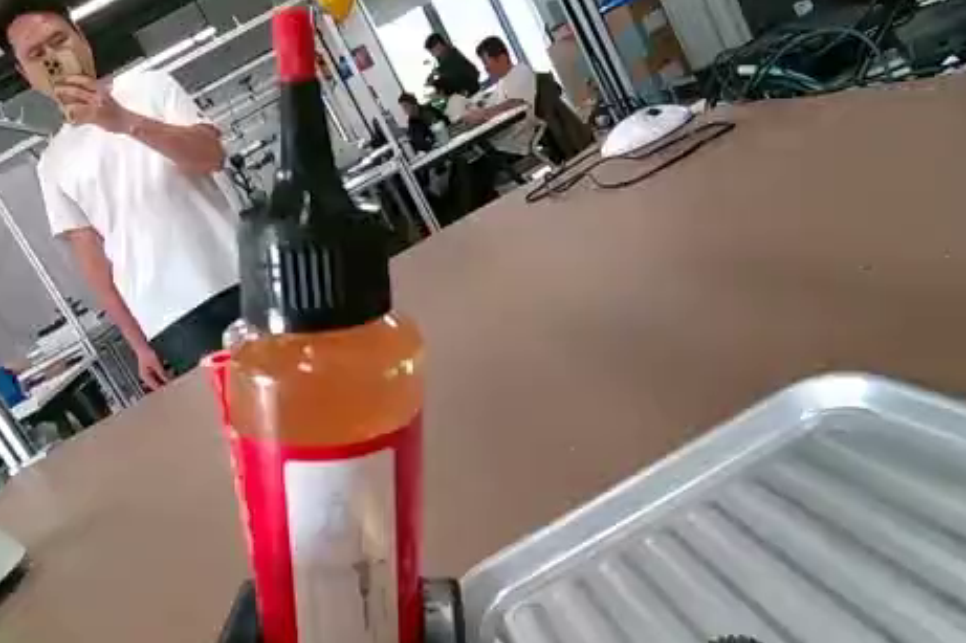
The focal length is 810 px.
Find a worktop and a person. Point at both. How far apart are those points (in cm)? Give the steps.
Worktop: at (673, 283), depth ≈ 57.7 cm
Person: at (135, 189), depth ≈ 195.4 cm
Offset in the image plane ≈ 88.8 cm
Depth offset = 195.4 - 57.7 = 137.7 cm
Straight-line distance = √(offset in the image plane² + depth offset²) = √(88.8² + 137.7²) = 163.8 cm
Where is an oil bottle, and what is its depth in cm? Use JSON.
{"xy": [321, 453], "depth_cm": 11.4}
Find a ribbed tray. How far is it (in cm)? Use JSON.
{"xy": [902, 495], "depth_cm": 26.9}
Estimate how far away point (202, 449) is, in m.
0.806
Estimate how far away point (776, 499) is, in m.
0.300
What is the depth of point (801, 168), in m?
0.679
